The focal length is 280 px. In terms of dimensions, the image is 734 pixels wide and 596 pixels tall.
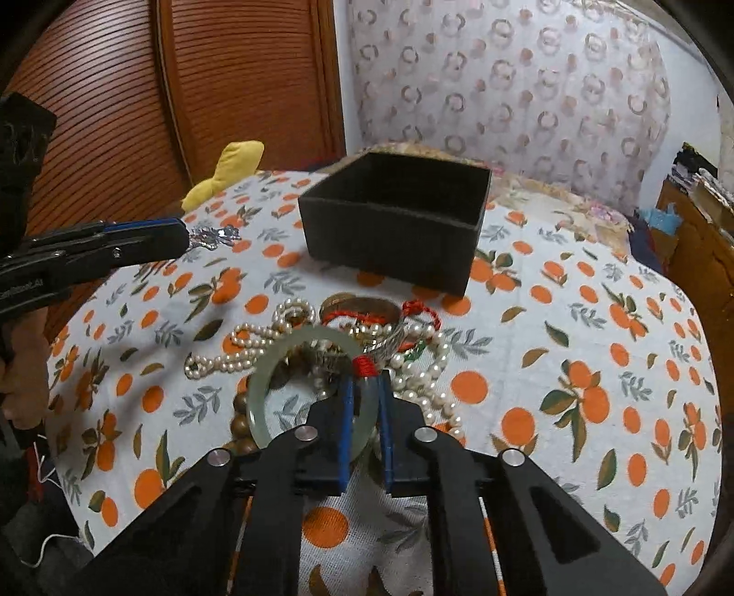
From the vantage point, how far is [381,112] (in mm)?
1765

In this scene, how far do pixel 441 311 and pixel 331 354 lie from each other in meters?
0.084

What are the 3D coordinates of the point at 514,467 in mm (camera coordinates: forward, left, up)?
(60, -40, -43)

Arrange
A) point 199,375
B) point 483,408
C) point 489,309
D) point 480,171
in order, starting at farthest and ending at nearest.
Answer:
point 480,171, point 489,309, point 199,375, point 483,408

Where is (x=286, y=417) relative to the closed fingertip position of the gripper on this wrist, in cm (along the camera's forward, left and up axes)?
(1.0, 4.3, -2.1)

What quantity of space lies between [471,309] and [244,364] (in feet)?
0.499

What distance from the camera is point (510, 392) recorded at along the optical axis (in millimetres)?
139

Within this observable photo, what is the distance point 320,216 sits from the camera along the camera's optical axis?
19.2 centimetres

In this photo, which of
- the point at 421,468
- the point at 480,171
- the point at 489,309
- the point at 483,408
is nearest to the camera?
the point at 421,468

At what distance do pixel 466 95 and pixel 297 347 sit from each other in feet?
6.697

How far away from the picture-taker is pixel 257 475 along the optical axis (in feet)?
0.211

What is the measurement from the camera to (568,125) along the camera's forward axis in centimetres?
116.4

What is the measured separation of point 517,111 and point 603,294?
6.123ft

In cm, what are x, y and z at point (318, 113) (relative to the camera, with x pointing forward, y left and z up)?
(102.7, 20.9, 87.7)

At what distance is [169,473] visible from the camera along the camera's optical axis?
0.367 feet

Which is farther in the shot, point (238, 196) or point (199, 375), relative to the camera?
point (238, 196)

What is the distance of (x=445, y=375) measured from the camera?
15.1 centimetres

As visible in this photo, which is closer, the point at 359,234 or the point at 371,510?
the point at 371,510

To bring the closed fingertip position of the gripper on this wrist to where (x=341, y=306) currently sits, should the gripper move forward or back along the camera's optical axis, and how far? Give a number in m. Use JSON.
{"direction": "forward", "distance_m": 0.054}

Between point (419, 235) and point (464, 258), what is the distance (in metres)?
0.031

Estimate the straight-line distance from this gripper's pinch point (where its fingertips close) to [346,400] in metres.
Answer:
0.033

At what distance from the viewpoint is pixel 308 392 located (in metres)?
0.149

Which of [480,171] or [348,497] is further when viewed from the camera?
[480,171]

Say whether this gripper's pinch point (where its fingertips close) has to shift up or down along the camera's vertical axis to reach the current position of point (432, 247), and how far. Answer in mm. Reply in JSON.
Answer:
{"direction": "up", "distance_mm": 75}

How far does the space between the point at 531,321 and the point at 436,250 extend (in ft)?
0.274

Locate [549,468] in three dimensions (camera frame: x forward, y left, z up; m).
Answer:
(0.105, -0.095, -0.082)

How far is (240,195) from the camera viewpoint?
35.6 cm
